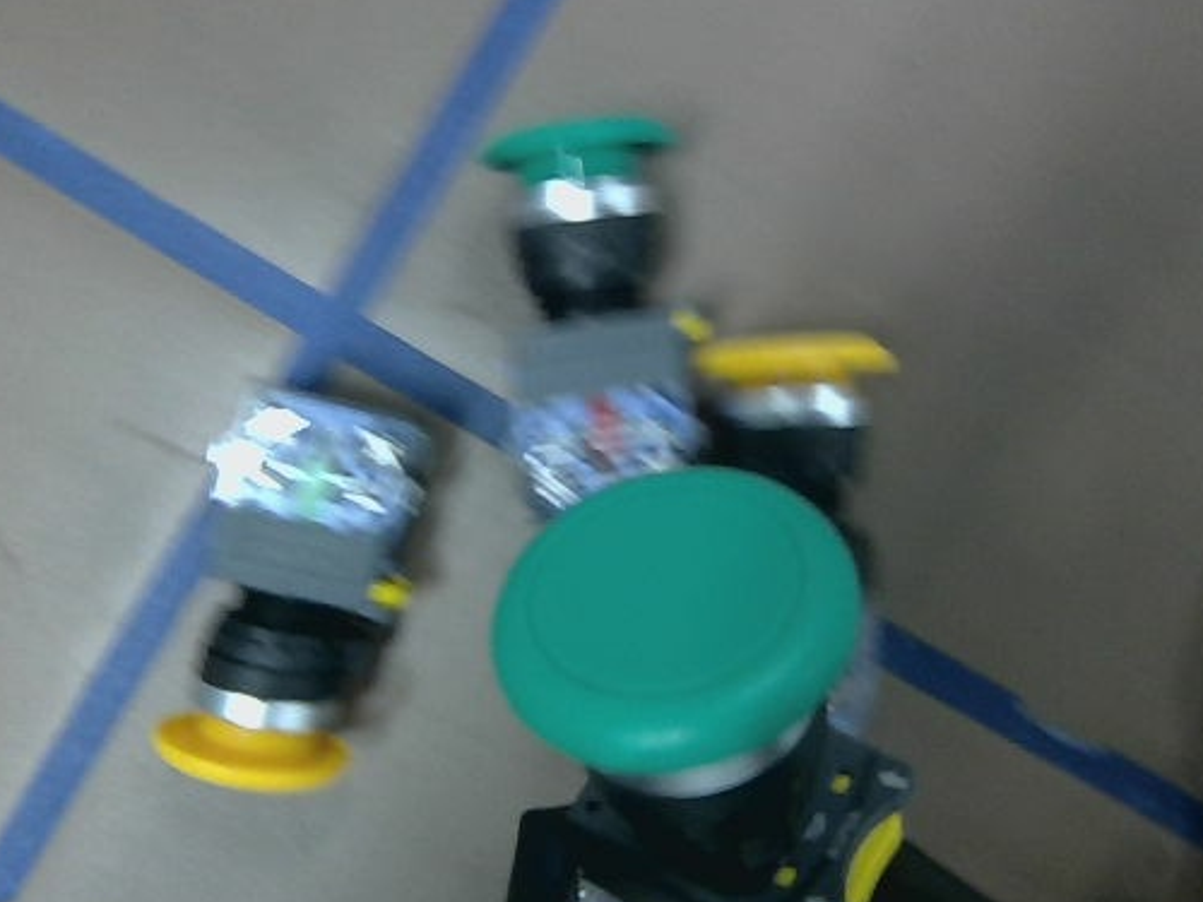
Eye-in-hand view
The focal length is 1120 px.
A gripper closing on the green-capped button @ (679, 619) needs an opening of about 0.039 meters.
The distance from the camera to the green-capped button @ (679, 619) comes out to 0.115 meters.
